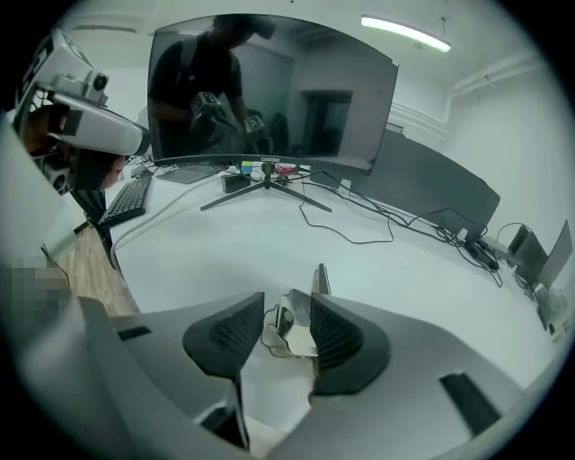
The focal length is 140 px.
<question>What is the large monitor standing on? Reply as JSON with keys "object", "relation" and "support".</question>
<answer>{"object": "large monitor", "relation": "on", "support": "white table"}</answer>
<question>How much distance separates the camera from the white counter @ (269, 242) (inches)?</question>
<answer>About 9.3 inches</answer>
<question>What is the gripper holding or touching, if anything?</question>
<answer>There is a small, pale, shiny object between the gripper's jaws, though it's hard to tell what it is or whether it's firmly held.</answer>
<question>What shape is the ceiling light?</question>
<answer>A long, thin bar</answer>
<question>Give the 3D distance separating the white counter @ (269, 242) and pixel (279, 250). Measure in inches.</question>
<answer>About 1.0 inches</answer>
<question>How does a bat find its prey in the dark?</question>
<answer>Many bats use echolocation, making high-pitched calls and listening for the echoes.</answer>
